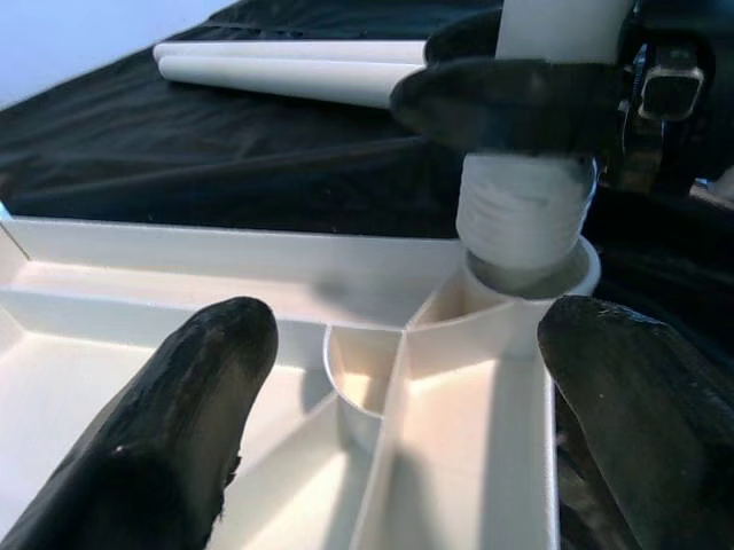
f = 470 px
Q1. does the point at <102, 350> sit further than 0.6 metres away from the lens
A1. Nope

Q2. In terms of distance from the camera, by what margin does the point at <553, 472> exceed the point at <237, 419>? Give it in meters.
A2. Approximately 0.071 metres

Q3. Is the point at <621, 425> more distant from the camera than 0.04 metres?
A3. Yep

